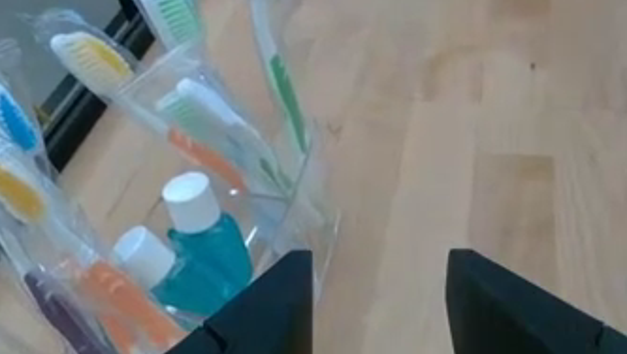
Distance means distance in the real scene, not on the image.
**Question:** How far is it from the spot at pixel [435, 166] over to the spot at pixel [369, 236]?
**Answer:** It comes to 6.7 centimeters.

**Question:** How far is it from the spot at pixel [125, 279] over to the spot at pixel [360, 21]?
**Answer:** It comes to 36.1 centimeters.

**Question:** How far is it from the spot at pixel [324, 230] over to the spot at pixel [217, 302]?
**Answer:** It comes to 10.6 centimeters.

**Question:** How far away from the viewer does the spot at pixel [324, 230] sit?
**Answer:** It's about 36.5 centimeters away.

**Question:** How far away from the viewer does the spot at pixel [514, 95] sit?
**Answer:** 42.2 centimeters.

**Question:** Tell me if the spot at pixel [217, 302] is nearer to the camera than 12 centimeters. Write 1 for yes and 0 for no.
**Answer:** 0

